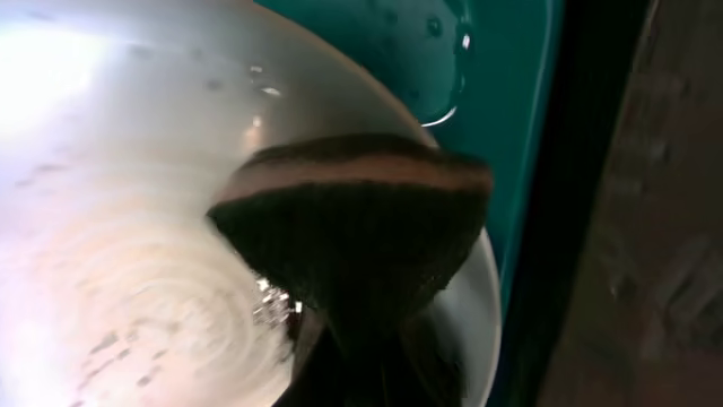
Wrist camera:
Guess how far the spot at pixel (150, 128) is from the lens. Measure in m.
0.096 m
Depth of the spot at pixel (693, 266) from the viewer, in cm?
11.9 cm
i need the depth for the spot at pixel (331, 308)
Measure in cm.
7.7 cm
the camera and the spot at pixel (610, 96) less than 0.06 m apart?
no
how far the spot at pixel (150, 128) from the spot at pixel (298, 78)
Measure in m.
0.042 m
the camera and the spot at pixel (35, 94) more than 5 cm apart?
yes
